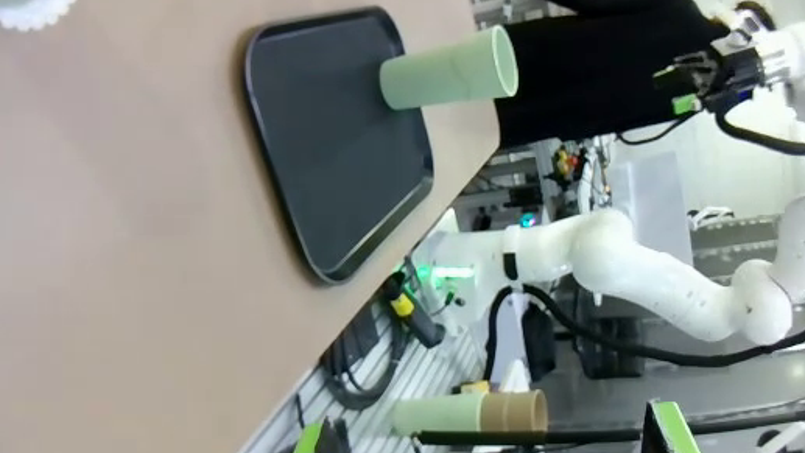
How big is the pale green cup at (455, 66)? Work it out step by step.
Real size ≈ 16.8 cm
Edges: (381, 75), (514, 60)
Size in the image = √((514 − 381)² + (75 − 60)²) = 134 px
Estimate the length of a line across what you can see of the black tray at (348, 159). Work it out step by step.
Real size ≈ 26.3 cm
Edges: (310, 19), (374, 250)
Size in the image = √((374 − 310)² + (250 − 19)²) = 240 px
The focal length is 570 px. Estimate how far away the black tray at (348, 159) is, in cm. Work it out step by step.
Distance = focal length × real size ÷ size in the image = 570 × 26.3 ÷ 240 = 62.5 cm
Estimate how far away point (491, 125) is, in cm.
113.3
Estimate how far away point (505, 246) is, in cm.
106.7
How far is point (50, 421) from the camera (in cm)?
25.8
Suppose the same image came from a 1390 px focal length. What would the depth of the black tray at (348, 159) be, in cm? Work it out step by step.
Distance = focal length × real size ÷ size in the image = 1390 × 26.3 ÷ 240 = 152.3 cm
